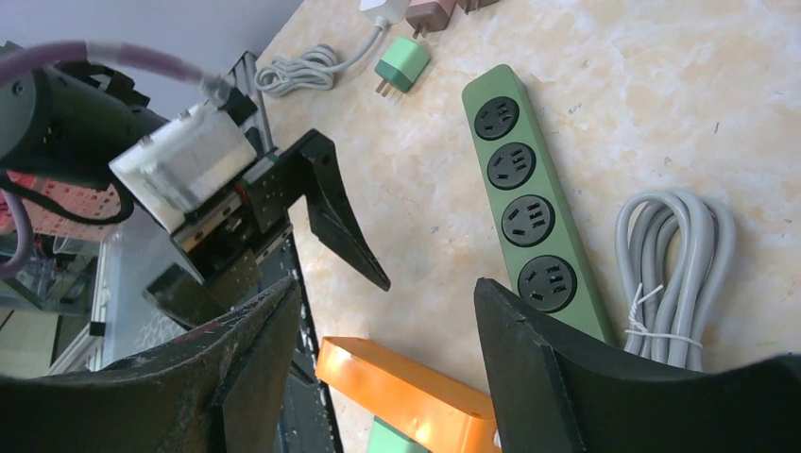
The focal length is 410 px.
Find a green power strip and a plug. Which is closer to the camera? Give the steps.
Green power strip: pixel (552, 278), depth ≈ 25.1 cm
Plug: pixel (407, 57), depth ≈ 40.8 cm
Comparison: 25.1 < 40.8
Closer: green power strip
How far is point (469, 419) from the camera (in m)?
0.230
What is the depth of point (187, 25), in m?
0.672
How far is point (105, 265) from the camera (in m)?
0.888
